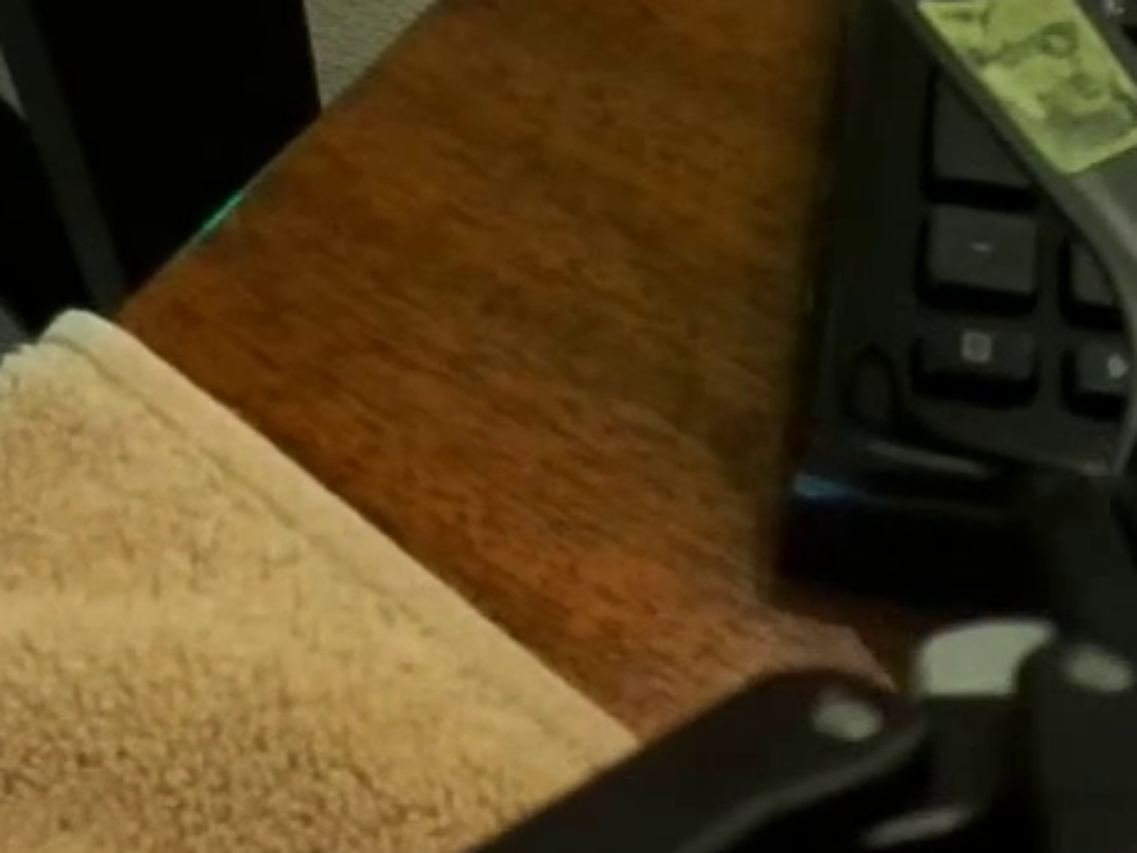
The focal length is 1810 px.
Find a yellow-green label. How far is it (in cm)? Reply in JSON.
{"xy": [1012, 30], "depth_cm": 18.5}
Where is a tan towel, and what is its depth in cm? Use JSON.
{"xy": [92, 726], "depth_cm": 20.5}
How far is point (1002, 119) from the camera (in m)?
0.183
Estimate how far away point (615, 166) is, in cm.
26.8
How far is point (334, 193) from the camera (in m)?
0.260
